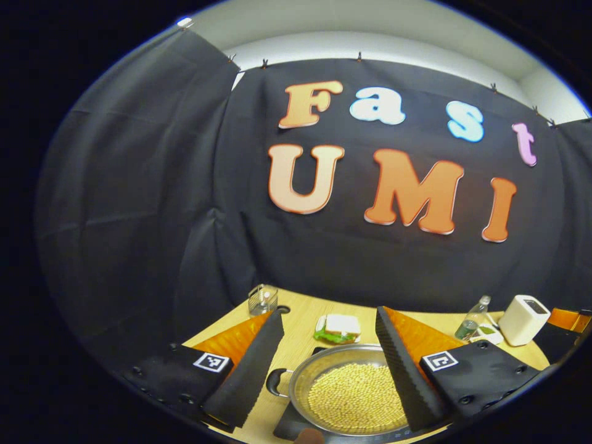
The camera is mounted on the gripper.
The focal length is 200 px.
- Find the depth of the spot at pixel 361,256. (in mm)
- The camera is 728 millimeters from the spot at pixel 361,256.
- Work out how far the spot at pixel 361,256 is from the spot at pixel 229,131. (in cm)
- 87.4 centimeters or so.
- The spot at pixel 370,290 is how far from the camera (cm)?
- About 73.7 centimeters from the camera.
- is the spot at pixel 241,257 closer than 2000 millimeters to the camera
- yes
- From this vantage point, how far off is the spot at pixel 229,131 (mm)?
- About 826 millimeters.
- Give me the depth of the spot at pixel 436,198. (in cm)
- Estimated at 57.4 centimeters.
